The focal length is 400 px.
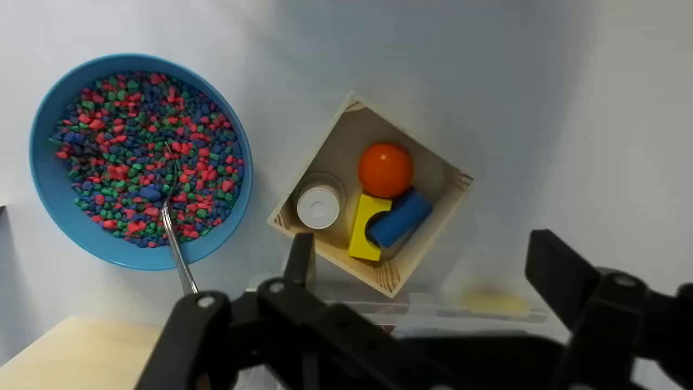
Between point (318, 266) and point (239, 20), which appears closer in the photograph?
point (239, 20)

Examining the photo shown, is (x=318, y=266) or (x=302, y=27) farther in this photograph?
(x=318, y=266)

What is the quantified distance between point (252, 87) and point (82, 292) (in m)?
0.27

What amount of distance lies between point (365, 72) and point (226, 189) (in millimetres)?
166

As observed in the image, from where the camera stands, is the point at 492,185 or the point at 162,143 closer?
the point at 162,143

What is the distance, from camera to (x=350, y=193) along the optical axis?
391mm

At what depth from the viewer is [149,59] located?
306 millimetres

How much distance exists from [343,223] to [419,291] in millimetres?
112

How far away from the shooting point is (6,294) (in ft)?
1.33

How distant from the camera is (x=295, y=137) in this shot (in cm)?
37.8

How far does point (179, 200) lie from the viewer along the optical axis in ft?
1.19

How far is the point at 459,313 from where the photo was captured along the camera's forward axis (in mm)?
421

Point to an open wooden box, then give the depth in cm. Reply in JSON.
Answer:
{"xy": [333, 255], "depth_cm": 37.3}

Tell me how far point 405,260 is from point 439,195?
7.1cm

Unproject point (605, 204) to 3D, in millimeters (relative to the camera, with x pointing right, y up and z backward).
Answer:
(260, -7, -403)

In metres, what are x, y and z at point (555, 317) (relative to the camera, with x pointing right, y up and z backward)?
(0.224, -0.131, -0.431)

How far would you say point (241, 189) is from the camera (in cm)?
35.9

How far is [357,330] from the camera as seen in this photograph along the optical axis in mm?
89
